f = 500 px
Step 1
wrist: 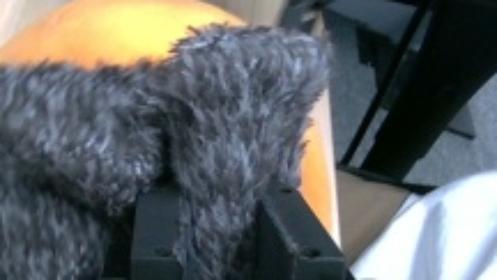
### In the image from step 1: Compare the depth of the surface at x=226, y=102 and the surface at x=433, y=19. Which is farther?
The surface at x=433, y=19

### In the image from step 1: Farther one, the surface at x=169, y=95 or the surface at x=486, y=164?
The surface at x=486, y=164

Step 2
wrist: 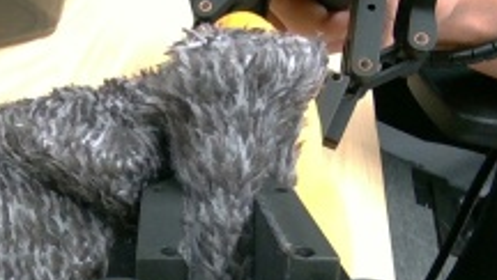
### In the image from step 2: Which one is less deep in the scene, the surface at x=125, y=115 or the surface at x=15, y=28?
The surface at x=125, y=115

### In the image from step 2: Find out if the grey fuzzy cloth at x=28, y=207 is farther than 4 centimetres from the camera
Yep

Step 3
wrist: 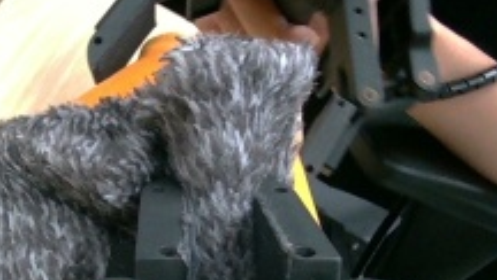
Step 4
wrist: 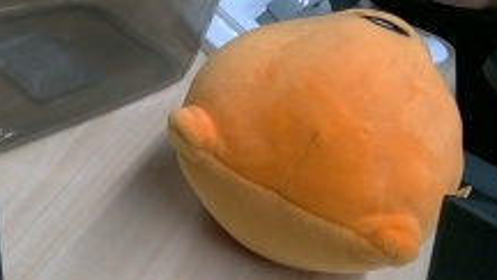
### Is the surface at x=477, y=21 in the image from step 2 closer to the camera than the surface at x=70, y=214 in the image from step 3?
Nope

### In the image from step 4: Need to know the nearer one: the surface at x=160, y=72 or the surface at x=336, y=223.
The surface at x=336, y=223

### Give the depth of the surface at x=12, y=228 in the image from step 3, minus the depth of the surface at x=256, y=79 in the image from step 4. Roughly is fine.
-11 centimetres

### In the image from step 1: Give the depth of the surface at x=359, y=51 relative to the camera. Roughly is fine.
159 centimetres

